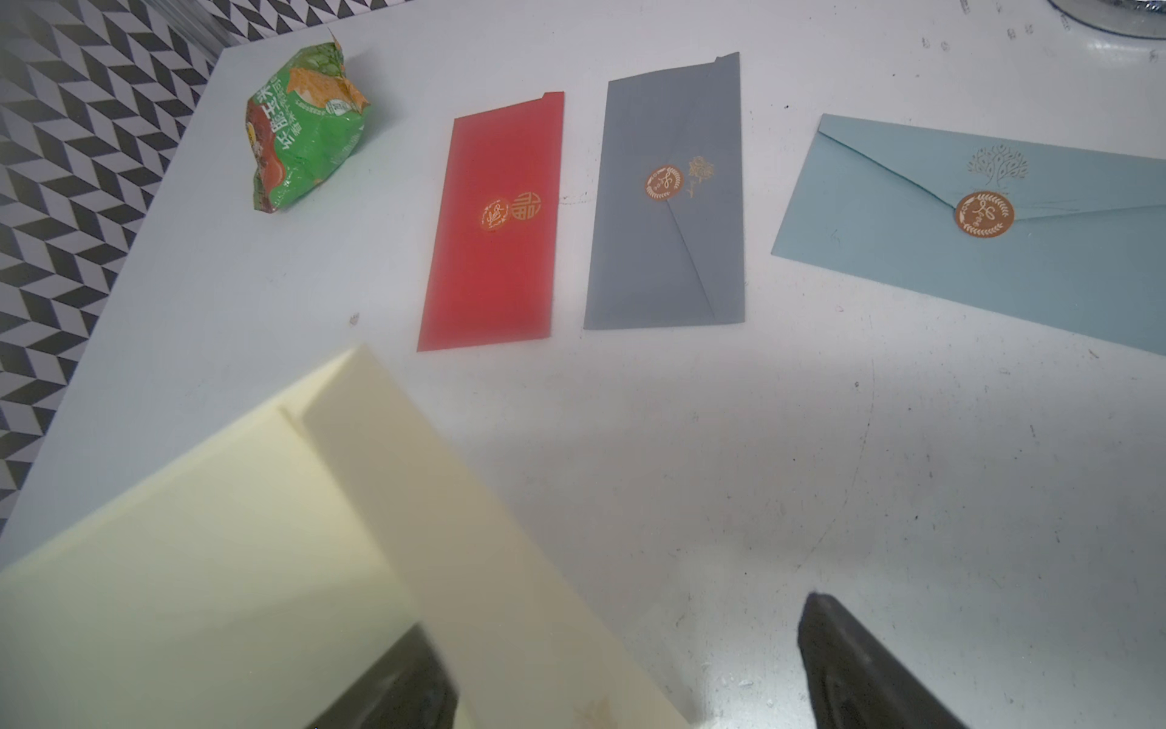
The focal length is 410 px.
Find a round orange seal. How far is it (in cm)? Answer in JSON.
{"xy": [985, 214], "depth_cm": 24.0}
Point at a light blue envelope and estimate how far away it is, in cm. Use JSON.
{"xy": [1070, 271], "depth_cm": 22.1}
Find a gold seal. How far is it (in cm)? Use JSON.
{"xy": [495, 214], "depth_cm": 34.2}
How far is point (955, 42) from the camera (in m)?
0.28
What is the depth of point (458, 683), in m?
0.07
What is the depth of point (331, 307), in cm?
35.7
